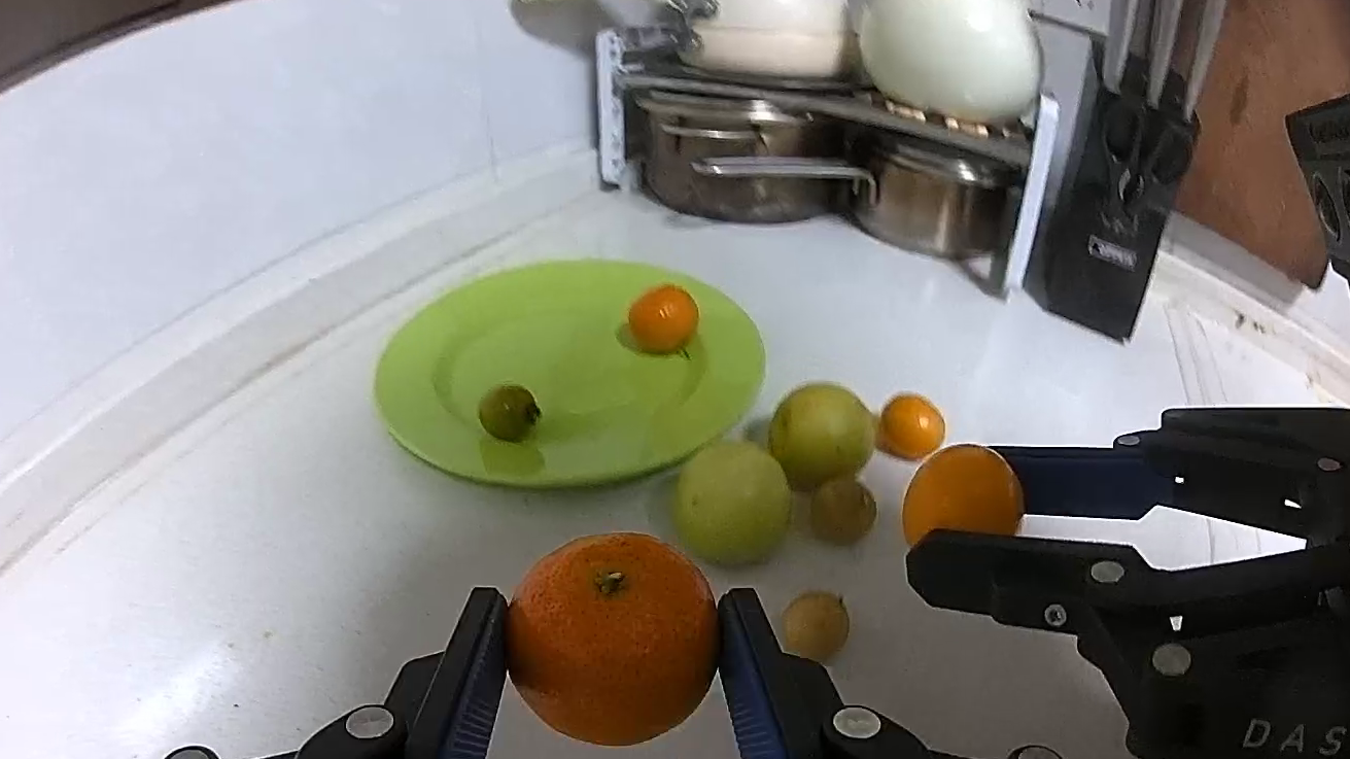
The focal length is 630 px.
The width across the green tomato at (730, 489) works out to 2 inches.
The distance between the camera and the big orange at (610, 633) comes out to 4 inches.
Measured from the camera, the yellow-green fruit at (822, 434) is 10 inches away.
